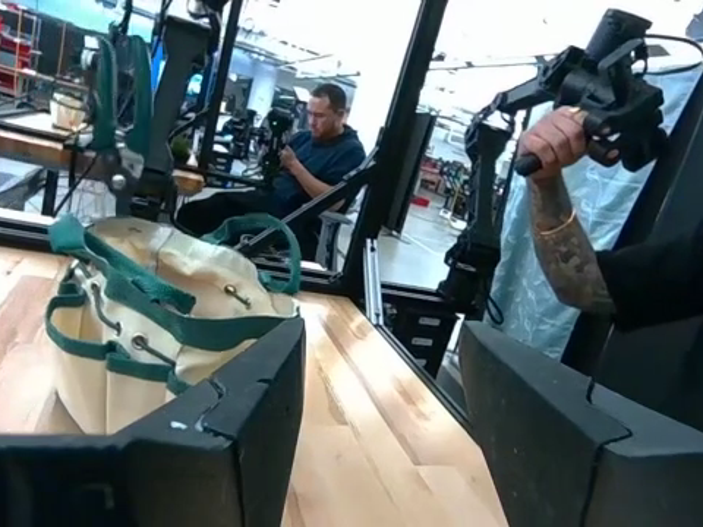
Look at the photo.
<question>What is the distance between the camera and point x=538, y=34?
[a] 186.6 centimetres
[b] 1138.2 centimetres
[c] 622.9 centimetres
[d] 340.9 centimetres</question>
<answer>d</answer>
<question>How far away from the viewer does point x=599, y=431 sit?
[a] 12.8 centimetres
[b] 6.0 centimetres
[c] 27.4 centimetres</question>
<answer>b</answer>
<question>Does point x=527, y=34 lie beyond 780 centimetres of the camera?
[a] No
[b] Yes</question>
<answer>a</answer>
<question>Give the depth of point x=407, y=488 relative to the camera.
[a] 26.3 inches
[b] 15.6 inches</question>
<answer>b</answer>
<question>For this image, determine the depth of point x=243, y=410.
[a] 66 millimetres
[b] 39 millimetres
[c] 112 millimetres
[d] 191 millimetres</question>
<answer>a</answer>
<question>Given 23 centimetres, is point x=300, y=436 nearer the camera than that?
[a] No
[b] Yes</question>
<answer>a</answer>
